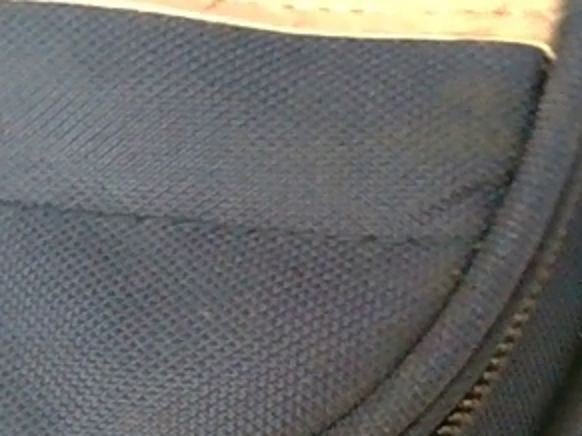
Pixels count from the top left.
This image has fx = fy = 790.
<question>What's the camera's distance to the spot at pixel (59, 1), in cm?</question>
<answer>It's about 7.4 cm away.</answer>
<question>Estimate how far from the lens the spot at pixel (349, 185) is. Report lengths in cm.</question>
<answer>Estimated at 7.1 cm.</answer>
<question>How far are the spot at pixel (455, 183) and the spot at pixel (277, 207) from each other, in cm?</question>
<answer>Straight line: 1.6 cm.</answer>
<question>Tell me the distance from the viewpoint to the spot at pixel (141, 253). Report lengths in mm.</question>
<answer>Depth: 73 mm.</answer>
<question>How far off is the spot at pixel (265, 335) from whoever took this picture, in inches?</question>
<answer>Maybe 2.8 in.</answer>
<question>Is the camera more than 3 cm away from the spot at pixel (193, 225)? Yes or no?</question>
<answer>Yes.</answer>
